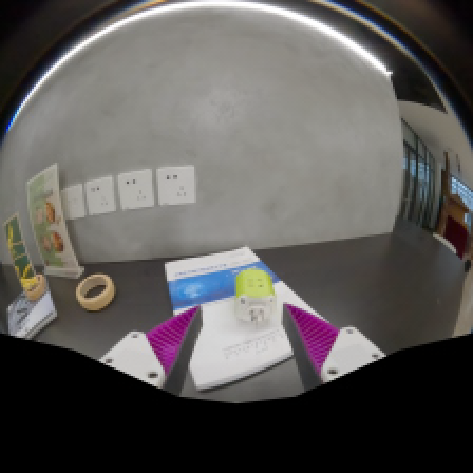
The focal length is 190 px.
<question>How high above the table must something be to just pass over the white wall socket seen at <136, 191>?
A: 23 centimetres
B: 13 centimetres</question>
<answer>A</answer>
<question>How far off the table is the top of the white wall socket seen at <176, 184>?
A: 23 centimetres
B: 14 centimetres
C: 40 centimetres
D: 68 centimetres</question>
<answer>A</answer>
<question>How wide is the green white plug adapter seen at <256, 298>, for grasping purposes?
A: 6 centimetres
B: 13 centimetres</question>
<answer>A</answer>
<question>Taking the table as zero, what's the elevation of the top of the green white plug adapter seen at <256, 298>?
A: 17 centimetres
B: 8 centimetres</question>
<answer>B</answer>
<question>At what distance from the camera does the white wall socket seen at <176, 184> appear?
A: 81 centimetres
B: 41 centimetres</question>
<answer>B</answer>
